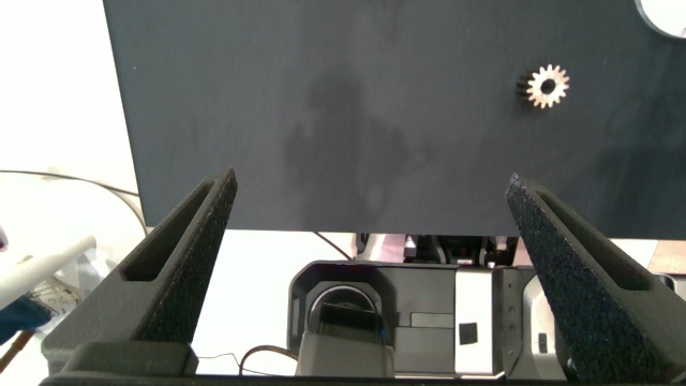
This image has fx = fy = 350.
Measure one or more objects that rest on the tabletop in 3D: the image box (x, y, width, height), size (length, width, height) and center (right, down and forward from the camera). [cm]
- metal gear: [519, 64, 50, 44], [4.1, 3.9, 2.5], [20.5, -11.2, 35.9] cm

